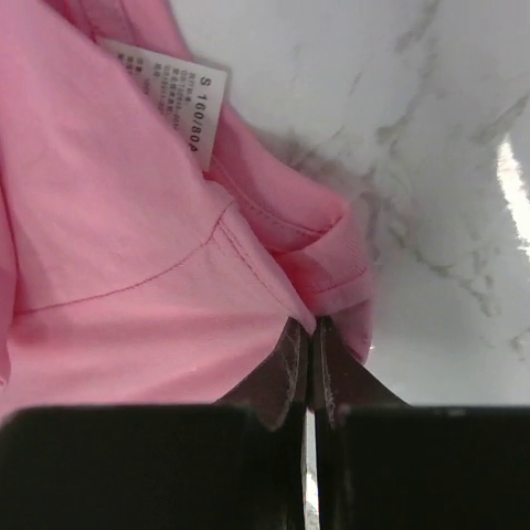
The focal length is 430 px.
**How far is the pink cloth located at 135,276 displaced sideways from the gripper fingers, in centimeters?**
6.4 cm to the left, more or less.

